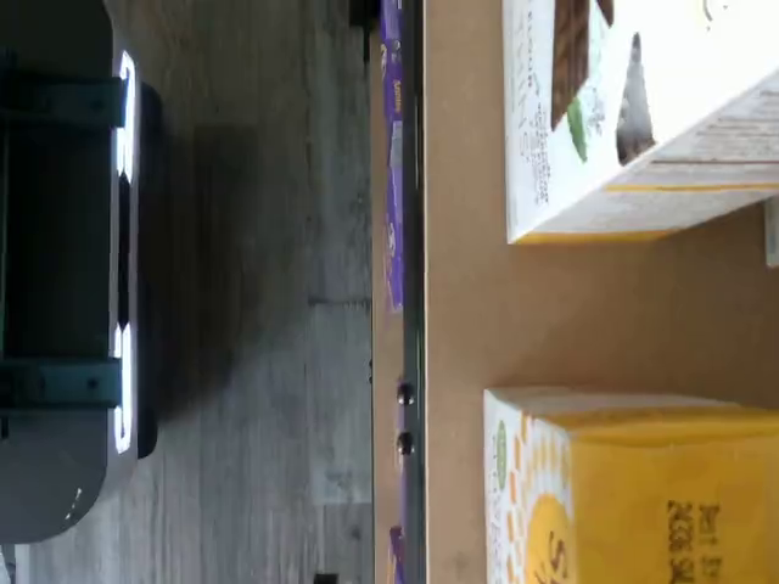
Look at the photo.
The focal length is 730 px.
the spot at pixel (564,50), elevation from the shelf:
8.3 centimetres
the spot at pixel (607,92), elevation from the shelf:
11.1 centimetres
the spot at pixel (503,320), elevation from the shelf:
0.0 centimetres
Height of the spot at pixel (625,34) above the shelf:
12.3 centimetres
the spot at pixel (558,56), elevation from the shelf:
7.8 centimetres
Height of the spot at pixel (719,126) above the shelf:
14.3 centimetres
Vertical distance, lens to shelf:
25.9 centimetres
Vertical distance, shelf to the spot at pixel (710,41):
15.4 centimetres
